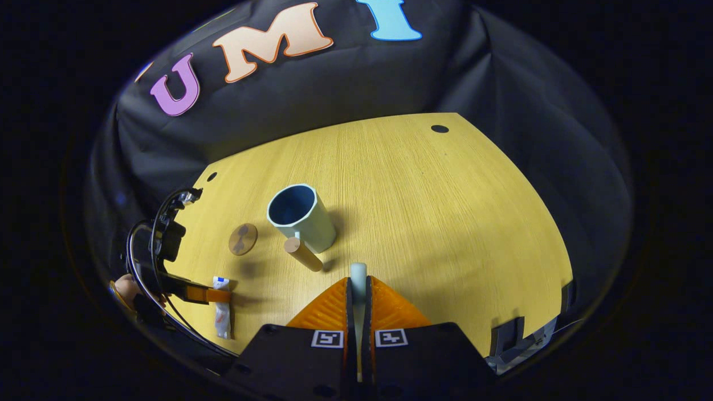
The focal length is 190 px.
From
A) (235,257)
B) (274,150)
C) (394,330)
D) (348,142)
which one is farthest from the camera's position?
(274,150)

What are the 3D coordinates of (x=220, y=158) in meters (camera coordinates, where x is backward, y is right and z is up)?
(-0.629, -0.610, 0.218)

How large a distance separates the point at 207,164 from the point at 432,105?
0.989 metres

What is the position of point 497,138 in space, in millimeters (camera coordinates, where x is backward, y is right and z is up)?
(-522, 558, 285)

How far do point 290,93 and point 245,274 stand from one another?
579mm

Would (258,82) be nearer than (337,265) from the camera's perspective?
No

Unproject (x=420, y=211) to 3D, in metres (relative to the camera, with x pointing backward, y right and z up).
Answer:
(-0.279, 0.103, -0.020)

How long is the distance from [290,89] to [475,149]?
56.7 cm

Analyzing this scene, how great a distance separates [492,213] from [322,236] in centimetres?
27.4

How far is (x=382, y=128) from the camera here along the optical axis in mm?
493

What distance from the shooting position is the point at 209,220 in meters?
0.368

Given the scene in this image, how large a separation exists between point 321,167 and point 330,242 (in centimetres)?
22.5

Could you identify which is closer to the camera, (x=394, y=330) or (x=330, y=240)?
(x=394, y=330)

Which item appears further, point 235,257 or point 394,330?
point 235,257

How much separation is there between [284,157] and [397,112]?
401mm

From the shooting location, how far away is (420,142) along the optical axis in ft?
1.336

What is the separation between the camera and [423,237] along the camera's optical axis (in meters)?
0.248

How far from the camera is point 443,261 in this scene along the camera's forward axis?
0.710 ft

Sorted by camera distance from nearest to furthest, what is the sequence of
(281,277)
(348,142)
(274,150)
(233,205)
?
(281,277), (233,205), (348,142), (274,150)

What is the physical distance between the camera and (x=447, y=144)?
38.1cm

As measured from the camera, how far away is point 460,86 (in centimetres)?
43.1

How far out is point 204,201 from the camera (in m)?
0.433

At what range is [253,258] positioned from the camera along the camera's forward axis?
0.908 ft
